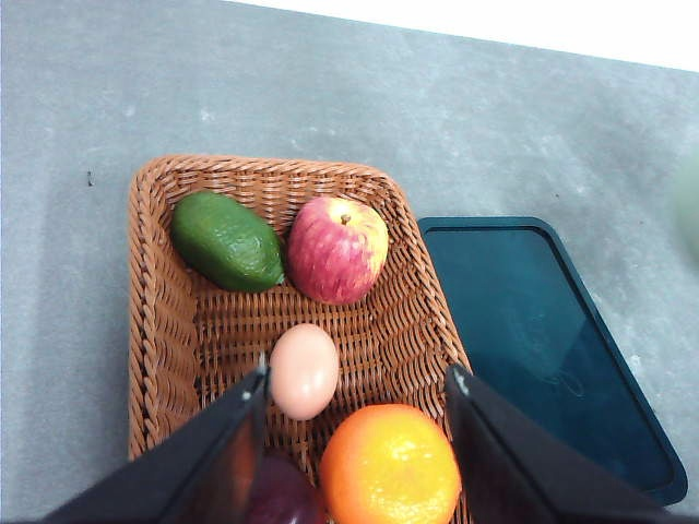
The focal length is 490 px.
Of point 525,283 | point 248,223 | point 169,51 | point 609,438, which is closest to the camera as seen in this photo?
point 248,223

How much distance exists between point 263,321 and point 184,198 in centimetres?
10.1

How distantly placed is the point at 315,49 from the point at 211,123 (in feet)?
0.632

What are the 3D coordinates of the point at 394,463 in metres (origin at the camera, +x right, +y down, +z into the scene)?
(0.016, 0.106, 0.261)

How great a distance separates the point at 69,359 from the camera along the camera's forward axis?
0.311 meters

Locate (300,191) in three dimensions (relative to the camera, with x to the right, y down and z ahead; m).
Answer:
(-0.049, -0.054, 0.386)

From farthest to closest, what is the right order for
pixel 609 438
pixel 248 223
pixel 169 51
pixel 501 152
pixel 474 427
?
pixel 501 152 → pixel 169 51 → pixel 609 438 → pixel 248 223 → pixel 474 427

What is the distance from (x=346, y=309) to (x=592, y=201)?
0.357m

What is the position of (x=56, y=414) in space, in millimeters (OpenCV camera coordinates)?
(-180, 90, 292)

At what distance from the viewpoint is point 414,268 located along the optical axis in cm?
36.1

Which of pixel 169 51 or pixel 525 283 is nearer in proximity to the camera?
pixel 525 283

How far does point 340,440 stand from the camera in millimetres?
274

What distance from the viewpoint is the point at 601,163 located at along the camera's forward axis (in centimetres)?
62.9

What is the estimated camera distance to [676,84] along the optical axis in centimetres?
85.3

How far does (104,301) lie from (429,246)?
10.49 inches

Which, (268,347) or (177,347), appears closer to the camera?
(177,347)

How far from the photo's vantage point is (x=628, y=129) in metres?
0.703

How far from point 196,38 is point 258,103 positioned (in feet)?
0.363

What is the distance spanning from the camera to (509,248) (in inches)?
19.05

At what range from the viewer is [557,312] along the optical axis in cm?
45.3

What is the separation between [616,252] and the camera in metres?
0.533

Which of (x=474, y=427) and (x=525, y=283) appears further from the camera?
(x=525, y=283)

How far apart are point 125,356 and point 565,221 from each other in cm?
44.5
